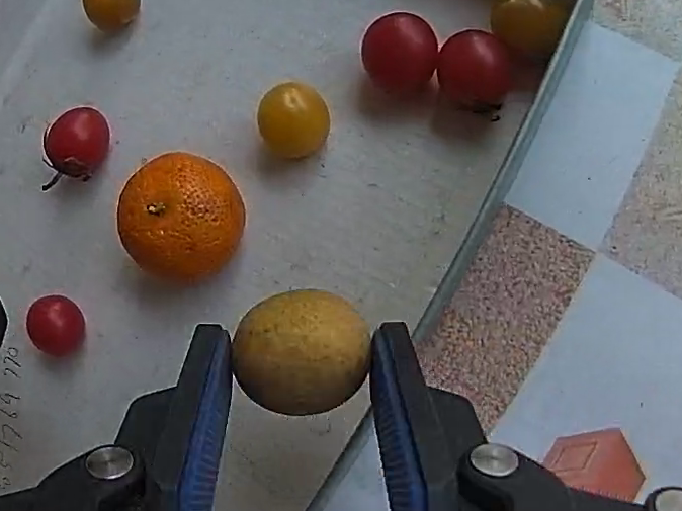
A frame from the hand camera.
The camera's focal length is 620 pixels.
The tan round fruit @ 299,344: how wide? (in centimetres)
2.6
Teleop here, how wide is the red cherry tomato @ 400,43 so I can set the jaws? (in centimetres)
2.2
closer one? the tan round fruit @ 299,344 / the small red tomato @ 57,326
tan round fruit
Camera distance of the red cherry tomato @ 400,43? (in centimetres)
16.7
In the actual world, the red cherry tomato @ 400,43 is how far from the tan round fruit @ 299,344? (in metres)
0.093
